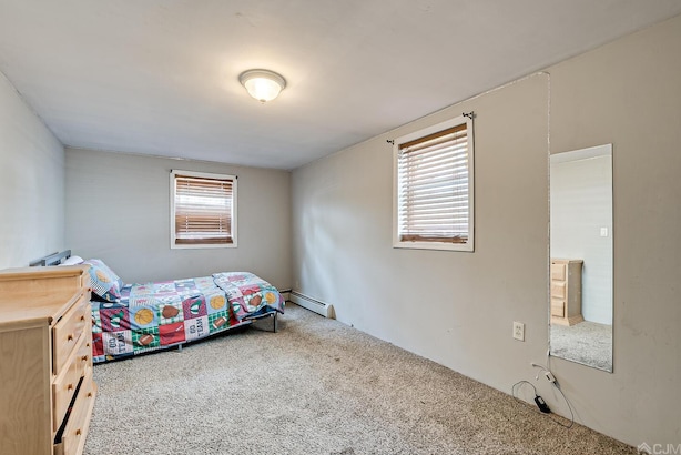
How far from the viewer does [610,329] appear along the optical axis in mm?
1758

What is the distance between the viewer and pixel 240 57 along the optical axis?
1889 millimetres

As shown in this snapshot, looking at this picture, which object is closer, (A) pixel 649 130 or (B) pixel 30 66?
(A) pixel 649 130

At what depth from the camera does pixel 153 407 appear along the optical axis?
6.99 feet

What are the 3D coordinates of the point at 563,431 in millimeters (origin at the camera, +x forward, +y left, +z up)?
(1810, -1301, -1184)

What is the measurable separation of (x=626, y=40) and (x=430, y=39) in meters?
1.06

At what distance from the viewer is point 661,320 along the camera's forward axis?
1.57m

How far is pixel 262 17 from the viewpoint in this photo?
1.53 meters

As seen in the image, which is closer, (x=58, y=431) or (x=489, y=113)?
(x=58, y=431)

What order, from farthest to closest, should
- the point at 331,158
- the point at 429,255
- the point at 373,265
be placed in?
the point at 331,158
the point at 373,265
the point at 429,255

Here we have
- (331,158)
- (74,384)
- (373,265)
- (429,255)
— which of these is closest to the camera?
(74,384)

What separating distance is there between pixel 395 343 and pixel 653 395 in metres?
1.95

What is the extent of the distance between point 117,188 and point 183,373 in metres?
2.77

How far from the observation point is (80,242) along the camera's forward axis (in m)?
3.93

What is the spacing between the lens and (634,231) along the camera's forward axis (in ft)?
5.47

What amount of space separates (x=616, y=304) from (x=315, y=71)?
2.26 metres

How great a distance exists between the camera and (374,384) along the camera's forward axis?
7.92ft

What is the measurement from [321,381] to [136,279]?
124 inches

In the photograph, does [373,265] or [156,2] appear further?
[373,265]

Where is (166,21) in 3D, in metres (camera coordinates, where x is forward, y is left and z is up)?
(1.57, 0.85, 1.01)

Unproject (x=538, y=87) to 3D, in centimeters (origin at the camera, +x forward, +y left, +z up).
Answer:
(205, -130, 92)

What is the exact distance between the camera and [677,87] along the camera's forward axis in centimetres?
153

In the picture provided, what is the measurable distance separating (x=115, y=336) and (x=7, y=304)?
5.51 feet
